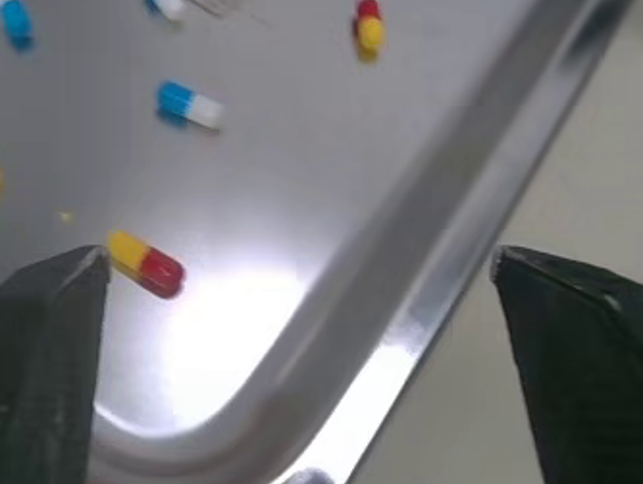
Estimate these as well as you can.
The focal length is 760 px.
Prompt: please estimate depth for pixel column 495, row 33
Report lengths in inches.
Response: Approximately 9.6in.

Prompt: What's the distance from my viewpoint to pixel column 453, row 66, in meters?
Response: Approximately 0.236m.

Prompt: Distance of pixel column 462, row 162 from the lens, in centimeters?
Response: Approximately 20.7cm.

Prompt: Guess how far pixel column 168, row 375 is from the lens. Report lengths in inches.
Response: Approximately 6.9in.

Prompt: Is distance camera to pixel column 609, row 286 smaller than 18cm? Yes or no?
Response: Yes.

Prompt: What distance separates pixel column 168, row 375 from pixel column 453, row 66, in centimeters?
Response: Approximately 12.8cm.

